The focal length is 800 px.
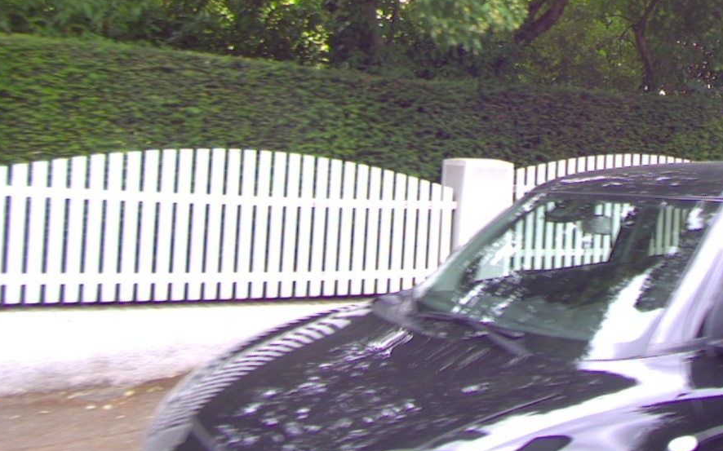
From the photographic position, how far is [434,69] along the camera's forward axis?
7.82 m

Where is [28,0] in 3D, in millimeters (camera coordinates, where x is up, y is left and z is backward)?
(1859, 2811, -7073)

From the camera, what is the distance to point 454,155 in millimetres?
6521

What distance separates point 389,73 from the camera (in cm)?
645

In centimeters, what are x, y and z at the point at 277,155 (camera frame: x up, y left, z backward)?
(48, 58, -575)

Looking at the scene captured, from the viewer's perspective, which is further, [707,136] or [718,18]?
[707,136]

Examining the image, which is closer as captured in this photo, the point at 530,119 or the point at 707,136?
the point at 530,119

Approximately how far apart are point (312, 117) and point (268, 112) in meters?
0.34

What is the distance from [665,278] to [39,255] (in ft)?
11.8

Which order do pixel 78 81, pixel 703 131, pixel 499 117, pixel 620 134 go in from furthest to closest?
pixel 703 131 > pixel 620 134 > pixel 499 117 > pixel 78 81

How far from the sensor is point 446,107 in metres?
6.44

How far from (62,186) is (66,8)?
133 cm

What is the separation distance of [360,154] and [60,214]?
7.11 feet

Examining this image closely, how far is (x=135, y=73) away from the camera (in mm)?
5433

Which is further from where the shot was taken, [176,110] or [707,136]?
[707,136]

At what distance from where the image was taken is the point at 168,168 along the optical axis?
5.55m

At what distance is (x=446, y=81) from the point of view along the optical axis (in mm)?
6607

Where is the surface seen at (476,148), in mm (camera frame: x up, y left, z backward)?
(613, -964, -6597)

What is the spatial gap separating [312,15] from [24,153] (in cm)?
423

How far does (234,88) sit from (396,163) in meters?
1.38

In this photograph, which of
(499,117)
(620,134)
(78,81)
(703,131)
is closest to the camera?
(78,81)

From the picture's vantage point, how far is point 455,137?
653 centimetres

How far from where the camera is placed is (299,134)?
5995 mm
